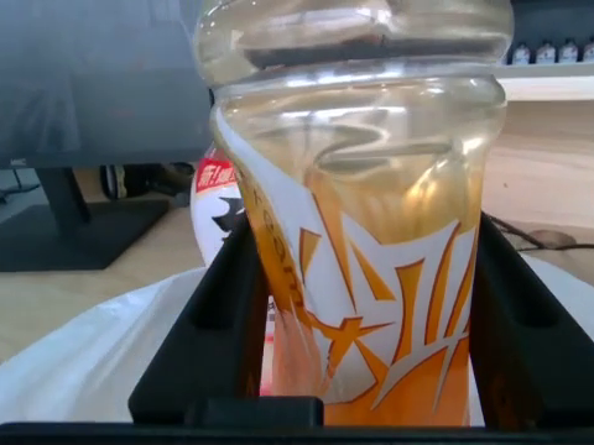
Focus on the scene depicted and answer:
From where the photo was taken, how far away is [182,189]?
665mm

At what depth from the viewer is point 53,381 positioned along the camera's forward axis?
219mm

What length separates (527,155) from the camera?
0.431 meters

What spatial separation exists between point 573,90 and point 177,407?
1.215 feet

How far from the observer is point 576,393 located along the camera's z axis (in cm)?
6.1

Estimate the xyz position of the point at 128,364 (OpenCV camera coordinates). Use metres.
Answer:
(-0.096, 0.081, 0.240)

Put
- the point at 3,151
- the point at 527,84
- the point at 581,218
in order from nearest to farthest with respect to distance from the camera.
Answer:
the point at 527,84, the point at 581,218, the point at 3,151

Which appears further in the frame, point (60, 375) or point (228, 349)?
point (60, 375)

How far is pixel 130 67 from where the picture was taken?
1.529 feet

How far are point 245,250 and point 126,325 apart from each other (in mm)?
173

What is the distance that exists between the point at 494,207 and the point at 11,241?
63.3 cm

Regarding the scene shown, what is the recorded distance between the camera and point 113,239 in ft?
1.787

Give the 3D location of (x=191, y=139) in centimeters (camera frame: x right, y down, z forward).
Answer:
(-11.7, -9.4, 46.8)

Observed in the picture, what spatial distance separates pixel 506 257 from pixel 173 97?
1.443 ft

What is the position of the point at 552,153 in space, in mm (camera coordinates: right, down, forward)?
(279, -75, 418)

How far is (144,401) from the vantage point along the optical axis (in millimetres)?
67

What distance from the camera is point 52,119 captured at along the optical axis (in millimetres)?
501

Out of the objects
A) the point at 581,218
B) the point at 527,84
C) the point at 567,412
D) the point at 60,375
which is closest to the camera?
the point at 567,412

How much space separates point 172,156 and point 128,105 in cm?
7.6

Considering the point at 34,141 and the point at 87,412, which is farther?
the point at 34,141

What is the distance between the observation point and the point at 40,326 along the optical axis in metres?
0.413

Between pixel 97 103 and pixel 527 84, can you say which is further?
pixel 97 103

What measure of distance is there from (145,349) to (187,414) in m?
0.202
